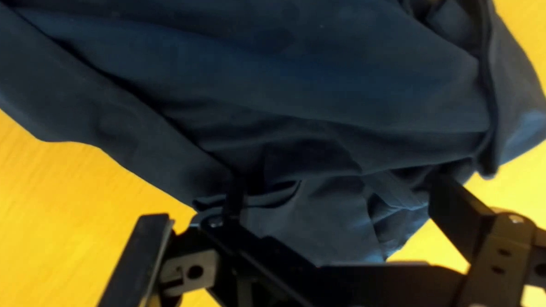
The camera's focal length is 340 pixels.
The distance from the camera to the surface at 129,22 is 190 mm.
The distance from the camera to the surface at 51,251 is 273 mm.
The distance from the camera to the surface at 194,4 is 189 mm.
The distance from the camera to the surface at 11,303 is 293 mm.
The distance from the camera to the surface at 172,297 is 106 mm.
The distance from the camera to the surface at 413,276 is 87 mm.
